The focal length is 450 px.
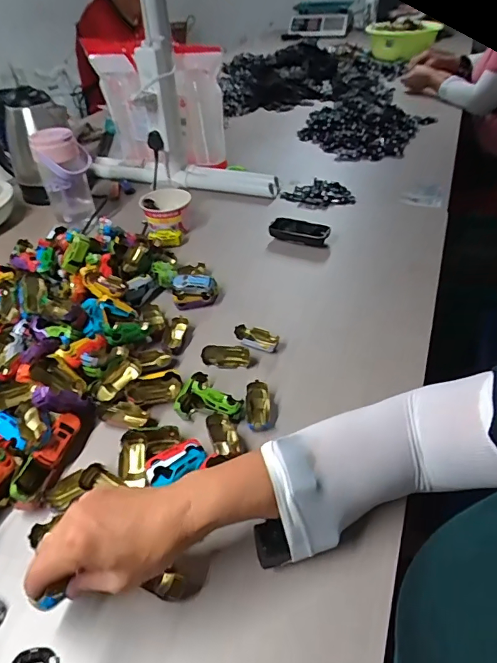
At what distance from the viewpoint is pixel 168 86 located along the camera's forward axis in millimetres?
879

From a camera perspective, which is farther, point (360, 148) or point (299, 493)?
point (360, 148)

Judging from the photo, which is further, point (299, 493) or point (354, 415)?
point (354, 415)

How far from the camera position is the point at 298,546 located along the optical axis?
1.253 ft

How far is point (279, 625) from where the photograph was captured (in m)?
0.37

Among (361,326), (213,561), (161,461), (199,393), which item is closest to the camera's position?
(213,561)

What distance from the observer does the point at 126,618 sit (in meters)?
0.37

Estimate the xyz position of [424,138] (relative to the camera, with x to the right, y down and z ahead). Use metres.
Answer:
(0.391, -0.427, 1.002)

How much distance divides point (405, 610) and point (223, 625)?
0.18 m

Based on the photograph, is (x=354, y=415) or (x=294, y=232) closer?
(x=354, y=415)

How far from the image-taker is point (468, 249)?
119.1cm

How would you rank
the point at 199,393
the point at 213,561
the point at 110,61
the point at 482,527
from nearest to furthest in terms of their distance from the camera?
1. the point at 482,527
2. the point at 213,561
3. the point at 199,393
4. the point at 110,61

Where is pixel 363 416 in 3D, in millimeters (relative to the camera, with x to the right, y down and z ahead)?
(104, 77, 410)

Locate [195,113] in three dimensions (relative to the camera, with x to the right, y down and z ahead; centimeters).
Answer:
(-11.2, -46.2, 96.0)

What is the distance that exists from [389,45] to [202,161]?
0.49 m

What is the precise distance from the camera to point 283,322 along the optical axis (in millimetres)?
708

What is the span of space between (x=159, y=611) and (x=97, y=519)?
0.365 ft

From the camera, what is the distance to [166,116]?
0.92m

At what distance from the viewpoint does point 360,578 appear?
387mm

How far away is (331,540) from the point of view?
15.45 inches

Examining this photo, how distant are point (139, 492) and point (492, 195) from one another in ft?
4.11

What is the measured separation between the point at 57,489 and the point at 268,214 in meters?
0.63

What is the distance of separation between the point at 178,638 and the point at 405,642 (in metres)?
0.20
